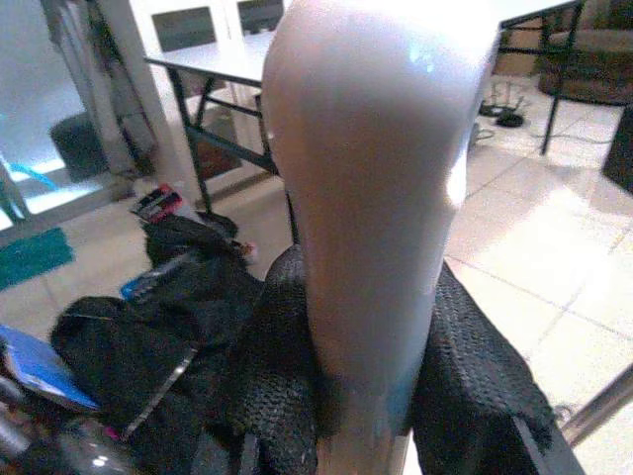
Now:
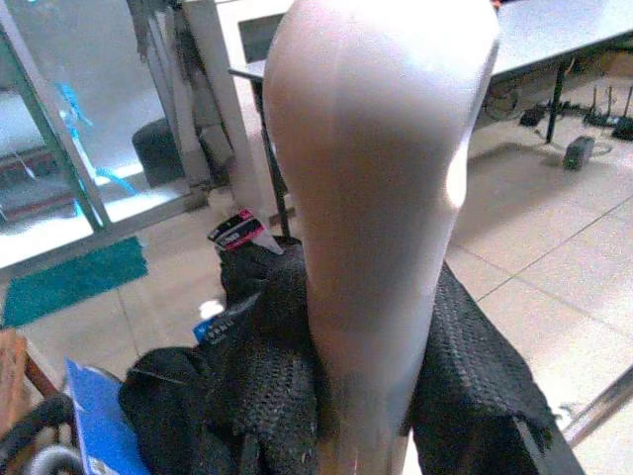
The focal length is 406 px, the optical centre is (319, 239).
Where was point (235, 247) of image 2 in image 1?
[158, 219]
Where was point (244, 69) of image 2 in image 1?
[161, 58]
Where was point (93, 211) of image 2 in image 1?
[11, 204]
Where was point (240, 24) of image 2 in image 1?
[154, 16]
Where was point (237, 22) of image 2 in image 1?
[151, 14]
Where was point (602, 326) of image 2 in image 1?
[477, 268]
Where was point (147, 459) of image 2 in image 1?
[80, 387]
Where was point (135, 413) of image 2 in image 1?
[66, 353]
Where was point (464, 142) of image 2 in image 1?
on the gripper
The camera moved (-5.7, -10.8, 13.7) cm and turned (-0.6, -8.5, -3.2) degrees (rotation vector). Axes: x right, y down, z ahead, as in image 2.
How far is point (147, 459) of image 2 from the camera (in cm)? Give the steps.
Match in image 1: (80, 387)
Lens distortion: small
With the camera's turn undone = (80, 387) rotated by (0.6, 8.5, 3.2) degrees = (149, 361)
Shift in y = 361 - 459 = -98 px
Pixels from centre = 361 - 239 = 122 px
Depth = (focal length × move down - pixels from centre × move ahead) / shift = (406 × (-10.8) - 122 × 13.7) / (-98) = (-4384.8 - 1671.4) / (-98) = -6056.2 / (-98) = 61.8 cm
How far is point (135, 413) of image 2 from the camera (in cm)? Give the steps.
Match in image 1: (66, 353)
Lens distortion: small
With the camera's turn undone = (66, 353) rotated by (0.6, 8.5, 3.2) degrees = (138, 328)
Shift in y = 328 - 413 = -85 px
Pixels from centre = 328 - 239 = 89 px
Depth = (focal length × move down - pixels from centre × move ahead) / shift = (406 × (-10.8) - 89 × 13.7) / (-85) = (-4384.8 - 1219.3) / (-85) = -5604.1 / (-85) = 65.9 cm
